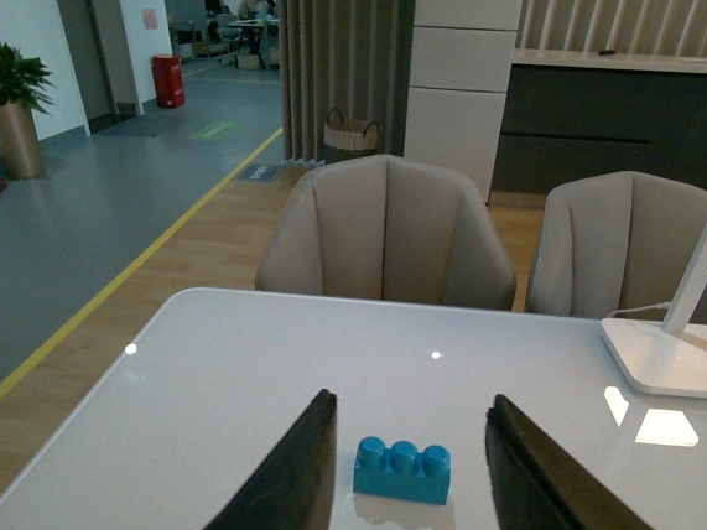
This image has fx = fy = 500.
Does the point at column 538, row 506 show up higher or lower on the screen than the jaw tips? lower
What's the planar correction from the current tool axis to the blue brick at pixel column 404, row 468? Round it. 3 cm right; 30 cm down
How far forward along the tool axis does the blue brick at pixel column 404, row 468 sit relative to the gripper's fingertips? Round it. 25 cm
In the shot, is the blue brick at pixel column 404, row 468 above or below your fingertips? below
